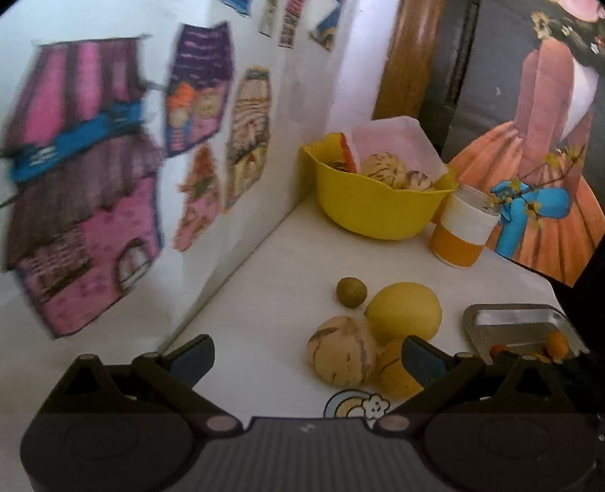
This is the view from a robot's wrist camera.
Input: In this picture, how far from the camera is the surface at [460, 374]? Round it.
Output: I'd say 0.08 metres.
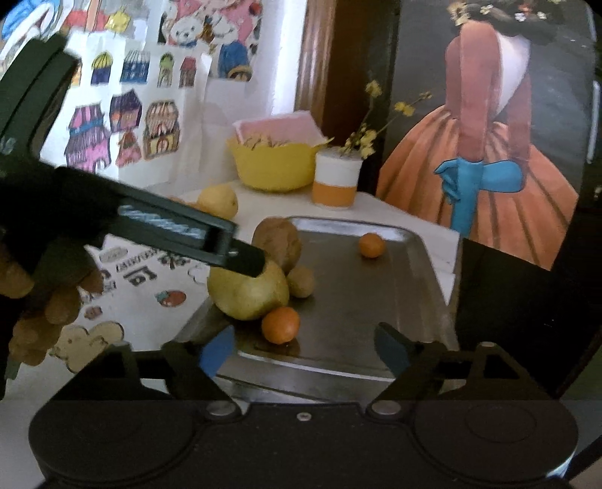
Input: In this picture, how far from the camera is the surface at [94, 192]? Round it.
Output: I'd say 0.08 metres.
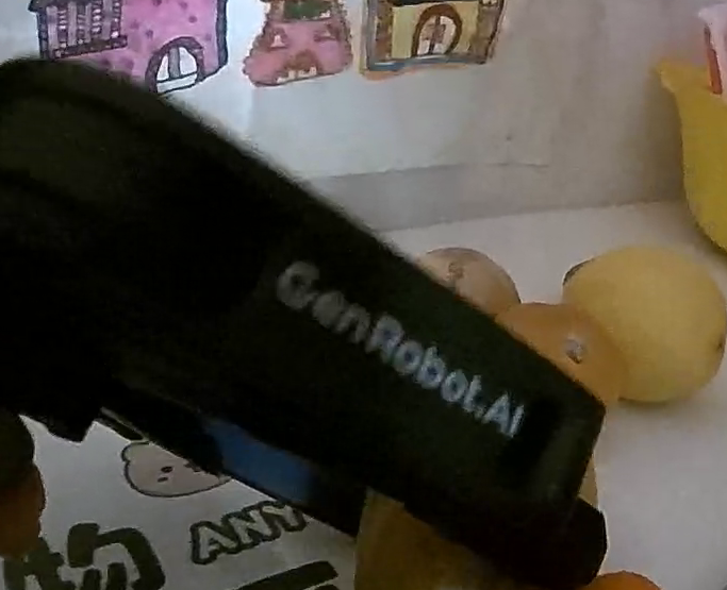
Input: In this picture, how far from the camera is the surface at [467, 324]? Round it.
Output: I'd say 0.08 metres.
